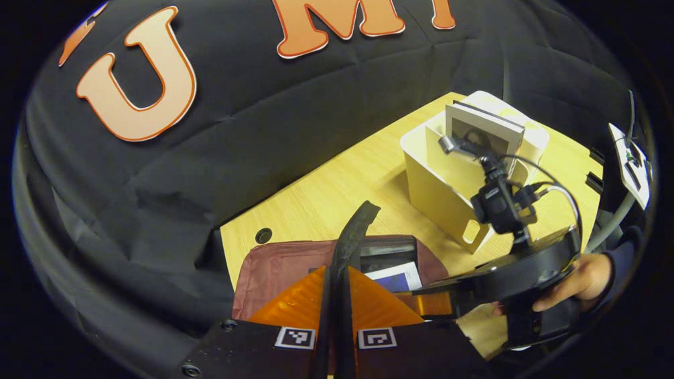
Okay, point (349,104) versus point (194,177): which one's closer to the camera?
point (194,177)

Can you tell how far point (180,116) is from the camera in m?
0.361

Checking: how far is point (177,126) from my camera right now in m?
0.373

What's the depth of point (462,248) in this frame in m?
0.394

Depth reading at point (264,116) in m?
0.472

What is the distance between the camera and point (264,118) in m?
0.478

